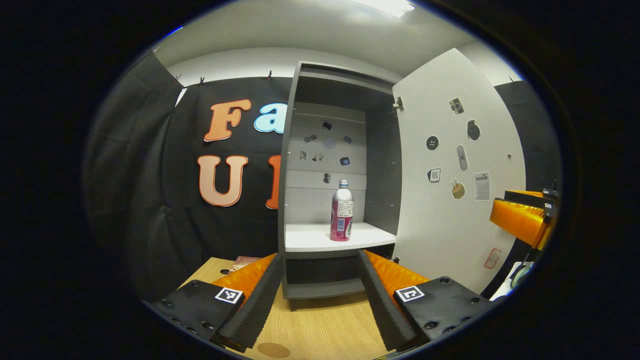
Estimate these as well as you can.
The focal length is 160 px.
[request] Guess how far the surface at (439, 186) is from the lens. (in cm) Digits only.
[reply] 29.5
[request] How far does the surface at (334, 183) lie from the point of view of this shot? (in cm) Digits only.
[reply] 68.1
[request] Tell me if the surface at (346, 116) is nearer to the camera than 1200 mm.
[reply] yep
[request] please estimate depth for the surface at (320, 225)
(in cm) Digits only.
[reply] 62.3
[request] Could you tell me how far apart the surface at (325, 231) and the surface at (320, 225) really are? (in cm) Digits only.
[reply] 8.0
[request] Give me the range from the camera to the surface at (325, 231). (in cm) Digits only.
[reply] 54.5
